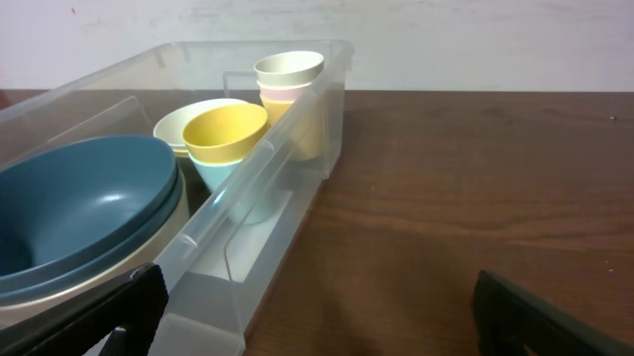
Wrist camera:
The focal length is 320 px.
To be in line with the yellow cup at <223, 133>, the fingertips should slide nine centimetres to the left.
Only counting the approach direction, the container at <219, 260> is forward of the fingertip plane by six centimetres.
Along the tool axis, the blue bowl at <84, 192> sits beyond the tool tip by twenty centimetres.
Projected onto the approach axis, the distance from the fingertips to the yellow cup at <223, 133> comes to twenty-two centimetres.
